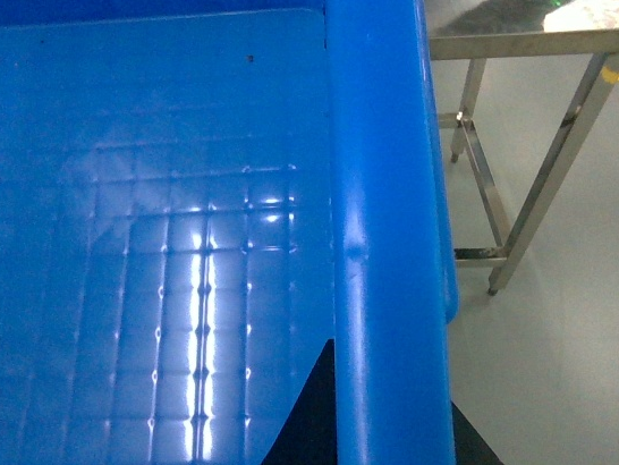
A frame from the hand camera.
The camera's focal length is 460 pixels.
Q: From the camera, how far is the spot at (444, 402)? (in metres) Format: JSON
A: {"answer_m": 0.062}
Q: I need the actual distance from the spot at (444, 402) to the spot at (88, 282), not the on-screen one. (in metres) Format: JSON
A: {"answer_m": 0.222}
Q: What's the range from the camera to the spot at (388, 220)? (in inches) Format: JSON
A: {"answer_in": 2.7}
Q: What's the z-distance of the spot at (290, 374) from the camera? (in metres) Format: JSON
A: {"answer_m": 0.225}
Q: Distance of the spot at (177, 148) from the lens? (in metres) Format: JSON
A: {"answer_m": 0.258}
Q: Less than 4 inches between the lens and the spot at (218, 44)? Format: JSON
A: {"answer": false}
